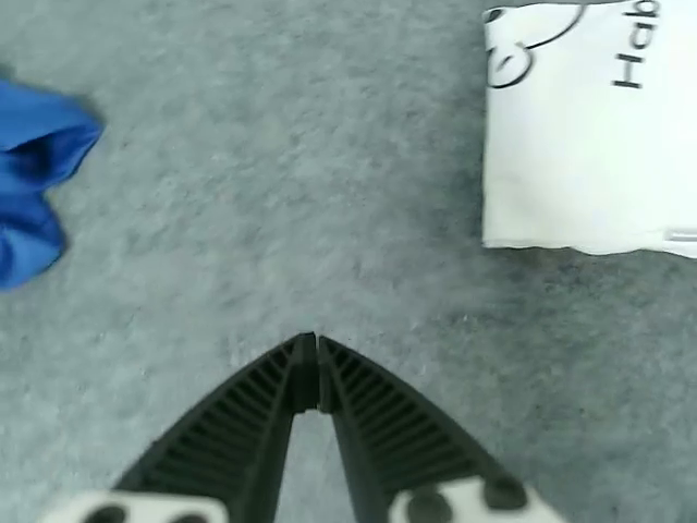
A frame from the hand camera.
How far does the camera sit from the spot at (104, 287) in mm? Roughly 271 millimeters
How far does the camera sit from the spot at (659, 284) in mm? Roughly 267 millimeters
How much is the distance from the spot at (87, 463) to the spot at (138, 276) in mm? Roughly 111 millimeters
